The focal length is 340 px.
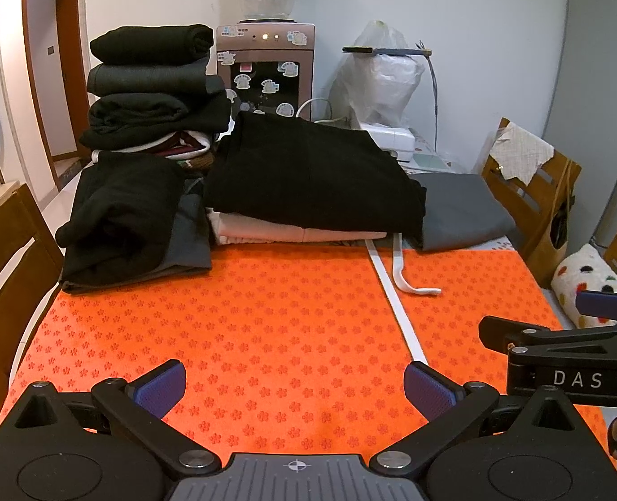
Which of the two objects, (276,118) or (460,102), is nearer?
(276,118)

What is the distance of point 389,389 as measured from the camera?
1.117 feet

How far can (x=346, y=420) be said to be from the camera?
0.310 m

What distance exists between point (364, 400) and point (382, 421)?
3.2 cm

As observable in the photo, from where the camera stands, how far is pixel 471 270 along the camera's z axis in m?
0.516

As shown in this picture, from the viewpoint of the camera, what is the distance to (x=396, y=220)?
47.9 cm

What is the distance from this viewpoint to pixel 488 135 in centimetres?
121.5

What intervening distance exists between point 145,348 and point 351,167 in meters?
0.381

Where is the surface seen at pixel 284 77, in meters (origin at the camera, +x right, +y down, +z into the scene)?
(-0.065, -0.495, 0.873)

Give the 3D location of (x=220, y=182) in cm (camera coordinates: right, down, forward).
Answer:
(-11.7, -9.3, 44.1)

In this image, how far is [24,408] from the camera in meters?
0.060

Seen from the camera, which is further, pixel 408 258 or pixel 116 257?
pixel 408 258

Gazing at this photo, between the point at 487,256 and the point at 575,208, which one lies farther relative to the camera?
the point at 575,208

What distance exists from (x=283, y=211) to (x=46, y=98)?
3592 mm

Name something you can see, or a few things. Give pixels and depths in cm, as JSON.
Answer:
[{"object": "flower-embossed orange mat", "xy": [256, 310], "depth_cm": 42.5}]

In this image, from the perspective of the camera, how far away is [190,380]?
33.5 centimetres

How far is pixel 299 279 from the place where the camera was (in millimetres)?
473

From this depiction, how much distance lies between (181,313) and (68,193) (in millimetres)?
2824
